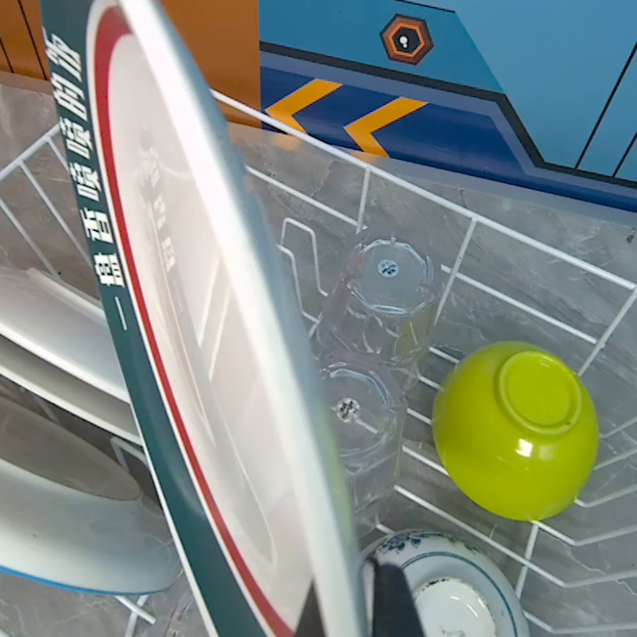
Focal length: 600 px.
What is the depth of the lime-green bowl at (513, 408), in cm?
35.9
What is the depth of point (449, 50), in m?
0.530
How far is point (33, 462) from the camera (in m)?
0.261
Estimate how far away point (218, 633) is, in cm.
16.9
